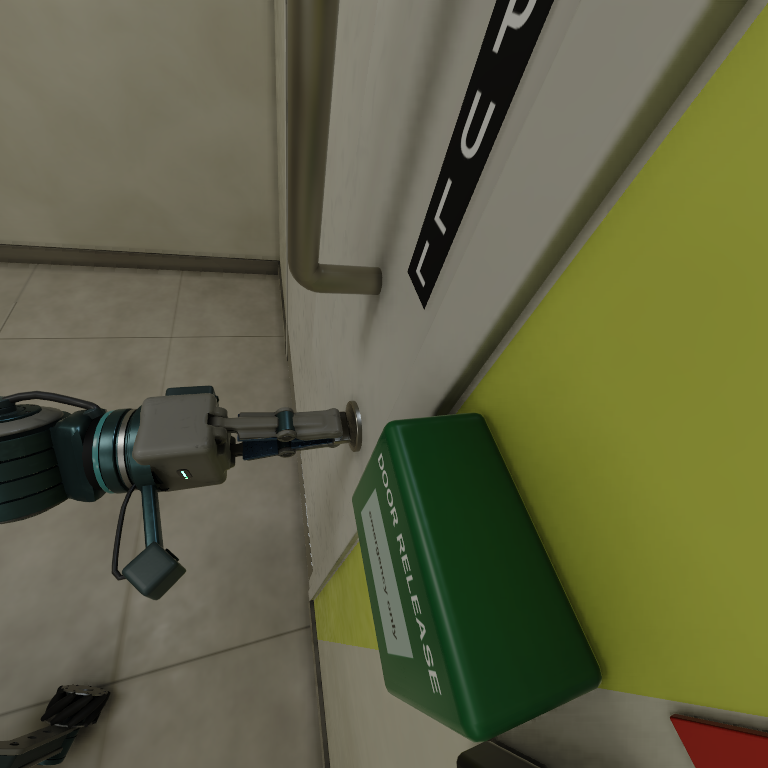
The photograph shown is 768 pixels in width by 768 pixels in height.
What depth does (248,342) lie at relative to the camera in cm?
156.6

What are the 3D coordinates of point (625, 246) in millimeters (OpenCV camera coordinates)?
(53, -30, 72)

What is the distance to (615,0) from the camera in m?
0.064

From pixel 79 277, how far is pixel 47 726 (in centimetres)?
168.1

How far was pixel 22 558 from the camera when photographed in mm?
929

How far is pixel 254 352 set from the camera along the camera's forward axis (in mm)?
1539

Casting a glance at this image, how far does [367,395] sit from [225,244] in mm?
1806

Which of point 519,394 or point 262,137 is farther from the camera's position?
point 262,137

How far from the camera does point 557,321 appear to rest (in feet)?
0.295

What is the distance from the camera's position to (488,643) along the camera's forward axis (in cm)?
7.9

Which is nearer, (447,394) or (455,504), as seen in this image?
(455,504)

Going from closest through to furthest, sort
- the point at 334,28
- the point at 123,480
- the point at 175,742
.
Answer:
the point at 334,28 → the point at 123,480 → the point at 175,742

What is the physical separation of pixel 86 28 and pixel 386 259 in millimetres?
1650

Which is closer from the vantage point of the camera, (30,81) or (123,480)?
(123,480)

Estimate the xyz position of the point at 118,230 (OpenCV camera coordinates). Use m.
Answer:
(-1.240, -0.717, 1.535)

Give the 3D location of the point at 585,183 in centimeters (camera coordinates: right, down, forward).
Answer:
(4.5, -4.4, 7.3)

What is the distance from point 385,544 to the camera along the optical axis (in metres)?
0.117

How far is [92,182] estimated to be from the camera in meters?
1.367

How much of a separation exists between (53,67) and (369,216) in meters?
1.677

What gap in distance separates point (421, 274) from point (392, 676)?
0.164 m

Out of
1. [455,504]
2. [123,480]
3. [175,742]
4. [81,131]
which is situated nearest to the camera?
[455,504]

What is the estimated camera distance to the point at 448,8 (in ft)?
0.410

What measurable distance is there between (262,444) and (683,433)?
0.287 metres
